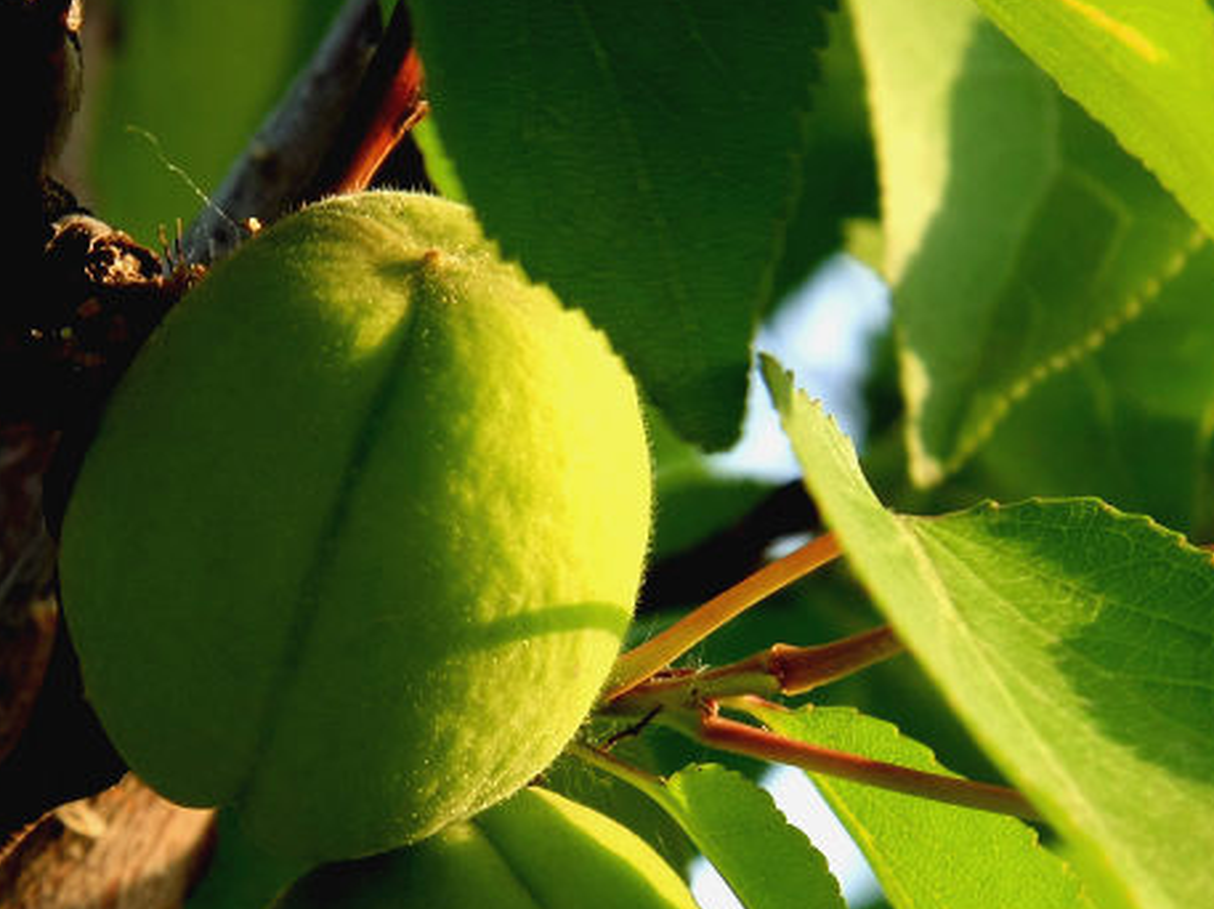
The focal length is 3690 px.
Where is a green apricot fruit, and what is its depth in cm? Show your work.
Position in the image: (359, 530)
Edge pixels: (253, 833), (466, 211)
Size in the image = √((466 − 253)² + (833 − 211)²) = 657 px
Physical size ≈ 3.9 cm
Depth = focal length × physical size / size in the image = 3690 × 3.9 / 657 = 21.9 cm
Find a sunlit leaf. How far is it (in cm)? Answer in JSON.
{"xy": [1196, 748], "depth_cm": 21.6}
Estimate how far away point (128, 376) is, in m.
0.222
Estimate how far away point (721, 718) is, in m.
0.260
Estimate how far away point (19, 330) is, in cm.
22.3
